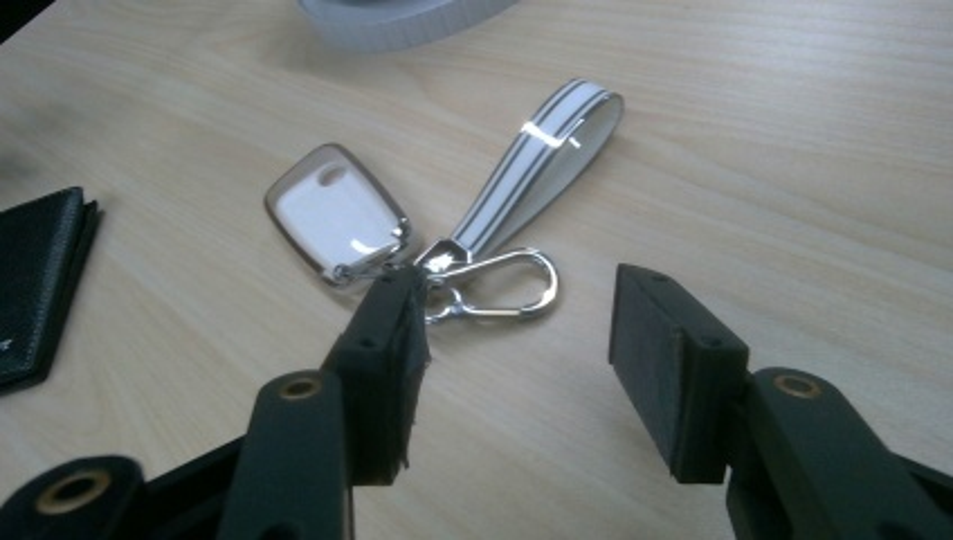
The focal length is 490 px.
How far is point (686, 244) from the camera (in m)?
0.14
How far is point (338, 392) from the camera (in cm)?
6.6
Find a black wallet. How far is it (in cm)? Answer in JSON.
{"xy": [48, 228], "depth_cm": 23.0}
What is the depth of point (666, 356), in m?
0.08
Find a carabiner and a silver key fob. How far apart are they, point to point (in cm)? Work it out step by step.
Carabiner: pixel (441, 280), depth ≈ 15.3 cm
Silver key fob: pixel (342, 221), depth ≈ 17.2 cm
Offset in the image plane ≈ 4.1 cm
Depth offset = 17.2 - 15.3 = 1.9 cm
Distance = √(offset in the image plane² + depth offset²) = √(4.1² + 1.9²) = 4.5 cm
